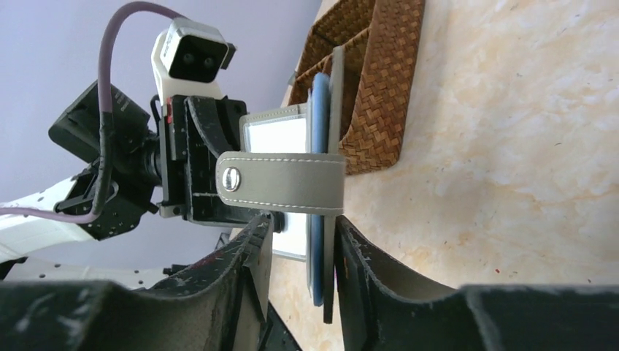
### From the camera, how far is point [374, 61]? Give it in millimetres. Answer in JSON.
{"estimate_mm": 361}

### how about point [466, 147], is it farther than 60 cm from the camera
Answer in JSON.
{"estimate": false}

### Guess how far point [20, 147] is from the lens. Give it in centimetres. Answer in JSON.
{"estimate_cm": 61.6}

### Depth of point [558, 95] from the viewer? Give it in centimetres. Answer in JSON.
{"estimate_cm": 24.5}

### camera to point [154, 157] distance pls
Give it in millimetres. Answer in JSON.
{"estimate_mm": 281}

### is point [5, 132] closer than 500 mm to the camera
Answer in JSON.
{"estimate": false}

